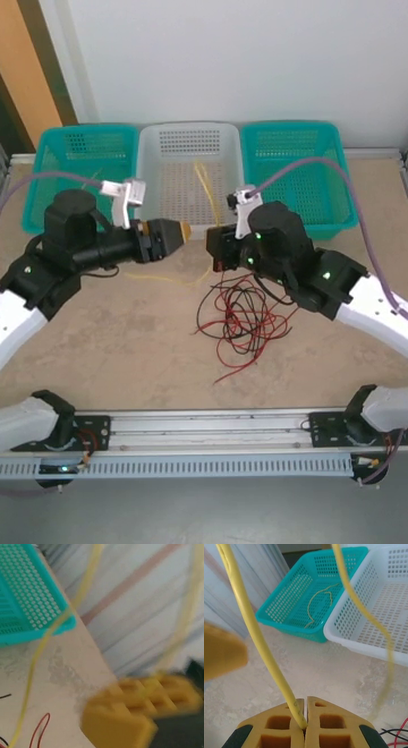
Given the spot at column 166, row 618 and the spot at column 193, row 673, the farther one from the lens is the spot at column 166, row 618.
The spot at column 34, row 573 lies at roughly 23.3 inches from the camera.
The spot at column 95, row 575 has a depth from the camera of 32.8 inches.
Comparing the spot at column 169, row 699 with the spot at column 78, row 632, the object at greater depth is the spot at column 78, row 632.
The camera sees the spot at column 11, row 611 at a depth of 23.4 inches.
